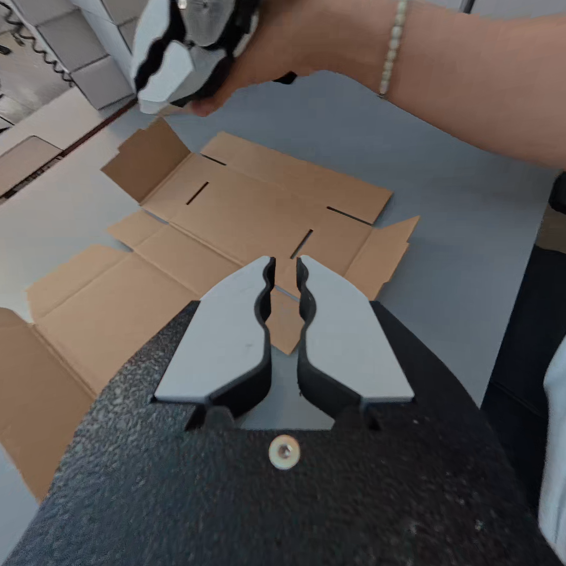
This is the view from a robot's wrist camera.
Need the farther of point [83, 51] and point [488, 253] from the camera.
=> point [83, 51]
I'm checking: point [121, 372] further than 10 cm from the camera? (Y/N)
=> N
What's the additional depth of point [537, 275] compared with point [394, 245]? Report lengths in cm.
=> 4.3 cm
I want the one farther from the camera, point [107, 74] or point [356, 138].
=> point [107, 74]
